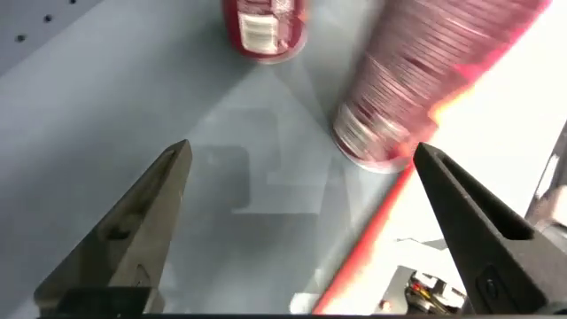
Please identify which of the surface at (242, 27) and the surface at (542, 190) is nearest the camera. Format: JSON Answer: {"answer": "surface at (242, 27)"}
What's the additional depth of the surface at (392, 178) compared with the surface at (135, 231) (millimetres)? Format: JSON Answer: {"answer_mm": 134}
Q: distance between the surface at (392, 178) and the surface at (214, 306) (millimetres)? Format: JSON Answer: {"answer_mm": 149}
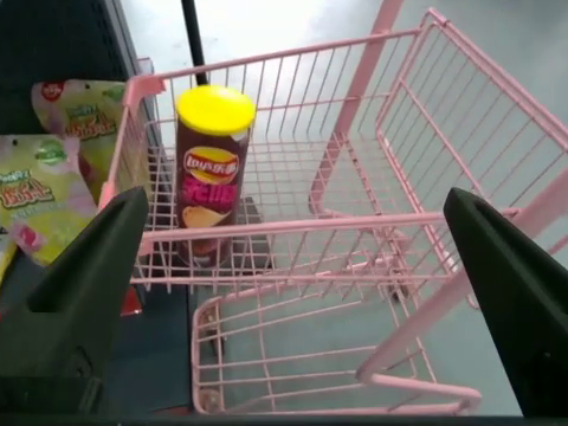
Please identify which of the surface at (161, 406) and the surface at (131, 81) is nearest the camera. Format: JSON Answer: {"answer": "surface at (131, 81)"}
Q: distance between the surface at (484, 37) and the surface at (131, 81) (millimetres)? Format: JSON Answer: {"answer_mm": 2465}
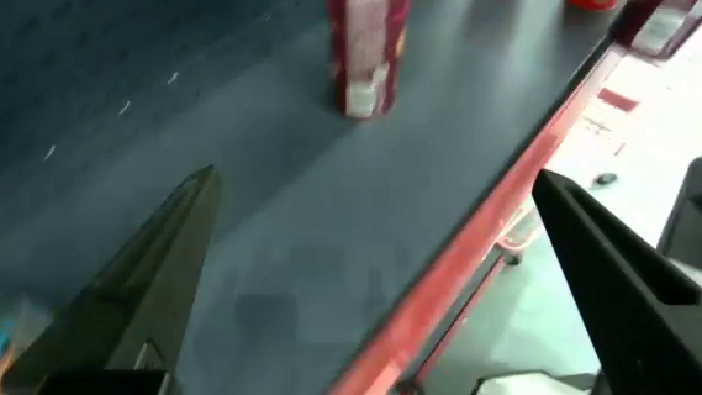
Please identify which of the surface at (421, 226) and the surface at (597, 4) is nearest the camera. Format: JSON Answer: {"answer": "surface at (421, 226)"}
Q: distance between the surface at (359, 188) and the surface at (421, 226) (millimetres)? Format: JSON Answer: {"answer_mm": 66}
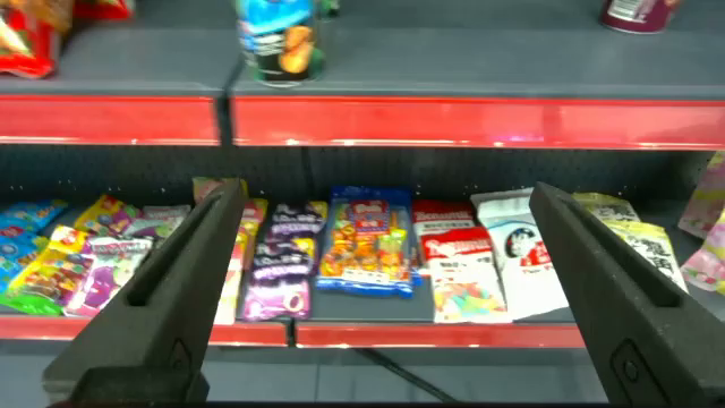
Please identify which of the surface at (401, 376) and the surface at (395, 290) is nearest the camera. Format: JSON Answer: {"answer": "surface at (395, 290)"}
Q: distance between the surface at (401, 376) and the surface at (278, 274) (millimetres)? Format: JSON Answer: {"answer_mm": 486}
